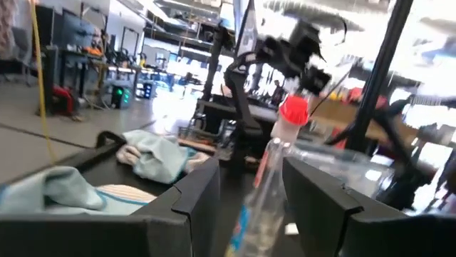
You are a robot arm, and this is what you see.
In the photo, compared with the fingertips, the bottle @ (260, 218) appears lower.
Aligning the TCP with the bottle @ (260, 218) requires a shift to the right.
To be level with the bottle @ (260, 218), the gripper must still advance 13 centimeters.
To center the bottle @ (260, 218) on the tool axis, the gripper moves 3 centimeters to the right and 14 centimeters down.
